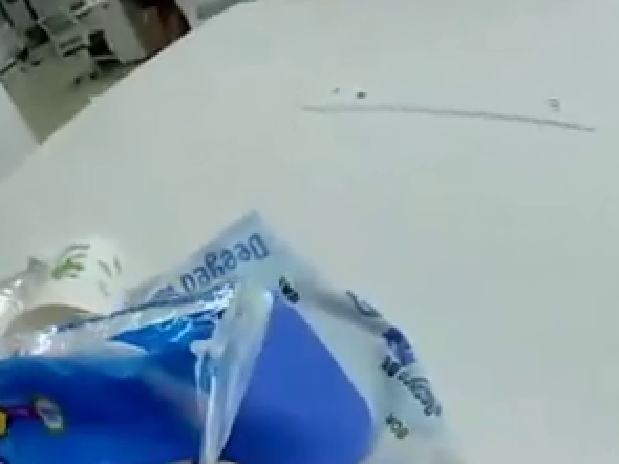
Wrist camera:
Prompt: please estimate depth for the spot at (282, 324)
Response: 23.7cm

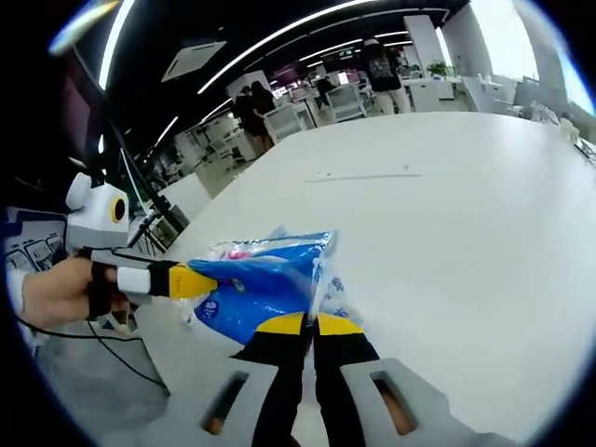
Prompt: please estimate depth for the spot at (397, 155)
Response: 45.8cm

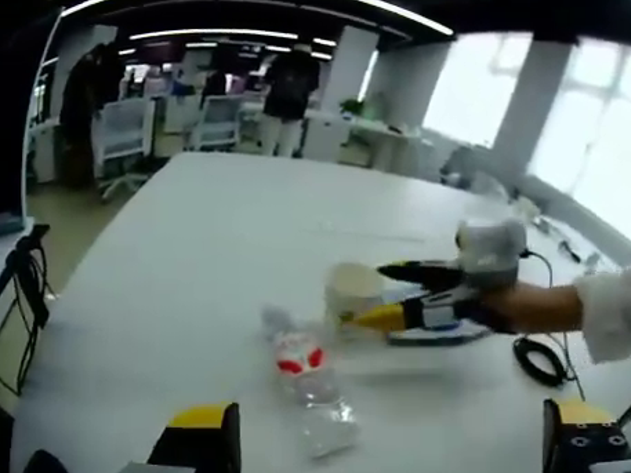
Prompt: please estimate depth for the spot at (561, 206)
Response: 194.8cm

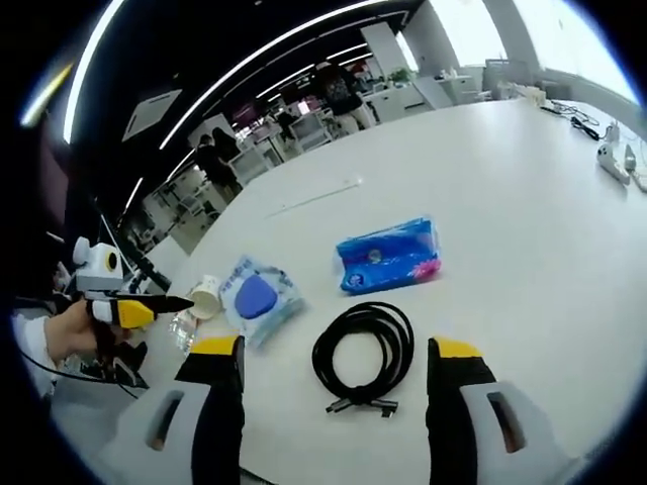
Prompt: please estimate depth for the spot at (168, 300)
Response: 23.5cm

